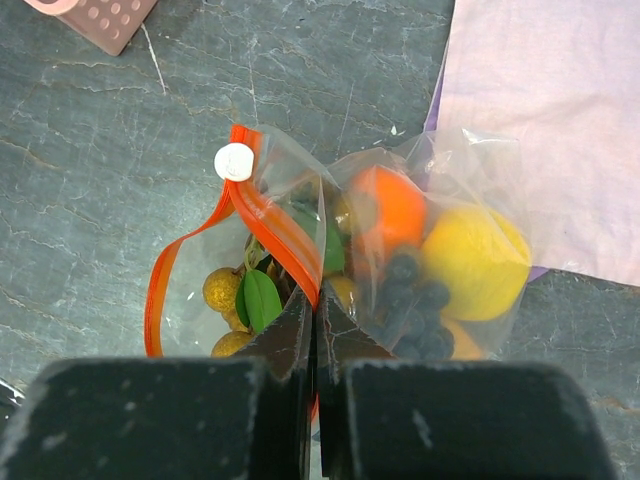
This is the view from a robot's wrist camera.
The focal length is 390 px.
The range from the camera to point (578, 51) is 12 in.
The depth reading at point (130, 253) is 13 in.
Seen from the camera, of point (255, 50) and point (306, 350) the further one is point (255, 50).
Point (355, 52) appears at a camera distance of 13 in.
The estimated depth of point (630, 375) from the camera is 13 in.
